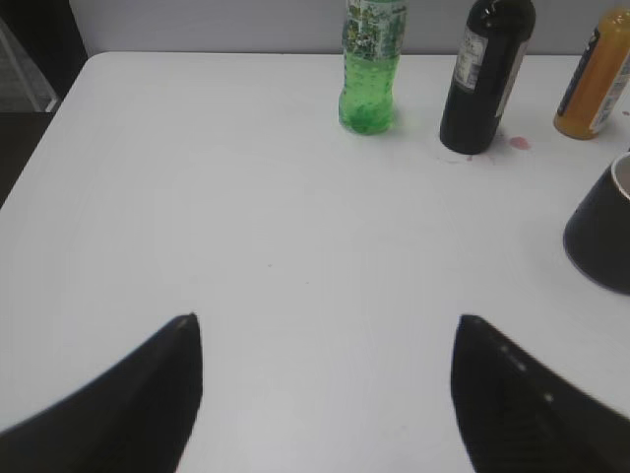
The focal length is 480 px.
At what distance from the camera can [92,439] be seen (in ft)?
0.22

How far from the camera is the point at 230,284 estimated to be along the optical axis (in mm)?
410

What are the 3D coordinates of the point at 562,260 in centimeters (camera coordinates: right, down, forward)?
(21.6, 3.4, 43.1)

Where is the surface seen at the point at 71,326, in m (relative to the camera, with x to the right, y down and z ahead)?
(-0.193, 0.082, 0.382)

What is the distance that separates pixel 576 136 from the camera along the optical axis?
0.55m

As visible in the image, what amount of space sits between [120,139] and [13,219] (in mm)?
139

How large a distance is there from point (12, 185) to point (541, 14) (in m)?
0.67

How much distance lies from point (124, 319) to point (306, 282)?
149mm

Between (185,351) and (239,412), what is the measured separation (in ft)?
0.84

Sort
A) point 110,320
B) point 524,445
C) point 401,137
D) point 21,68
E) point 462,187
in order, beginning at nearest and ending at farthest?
point 524,445
point 110,320
point 462,187
point 401,137
point 21,68

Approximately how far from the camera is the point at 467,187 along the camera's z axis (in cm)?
49.5

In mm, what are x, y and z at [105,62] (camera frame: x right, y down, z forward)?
(-283, -213, 651)

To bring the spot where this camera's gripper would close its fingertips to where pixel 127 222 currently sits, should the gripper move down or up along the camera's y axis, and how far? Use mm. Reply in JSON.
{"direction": "up", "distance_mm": 32}

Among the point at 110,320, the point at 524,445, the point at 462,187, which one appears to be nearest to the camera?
the point at 524,445

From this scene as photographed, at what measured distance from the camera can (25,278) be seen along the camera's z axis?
412 mm

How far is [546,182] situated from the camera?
501 millimetres

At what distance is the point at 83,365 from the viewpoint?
360 millimetres

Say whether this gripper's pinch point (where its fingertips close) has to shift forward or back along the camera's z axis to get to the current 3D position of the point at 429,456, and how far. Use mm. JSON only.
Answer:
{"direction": "forward", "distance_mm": 198}

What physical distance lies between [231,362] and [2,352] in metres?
0.17

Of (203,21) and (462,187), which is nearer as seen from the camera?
(462,187)

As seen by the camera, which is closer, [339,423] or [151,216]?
[339,423]

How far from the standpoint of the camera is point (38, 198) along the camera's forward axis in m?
0.48

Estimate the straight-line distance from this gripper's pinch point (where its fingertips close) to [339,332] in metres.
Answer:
0.27

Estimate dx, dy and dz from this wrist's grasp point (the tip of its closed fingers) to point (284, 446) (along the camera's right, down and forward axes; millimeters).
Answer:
(-24, 116, 202)

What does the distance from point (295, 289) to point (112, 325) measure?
0.482 feet

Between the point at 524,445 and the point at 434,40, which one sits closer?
the point at 524,445

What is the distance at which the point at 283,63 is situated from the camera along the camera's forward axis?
65.8cm
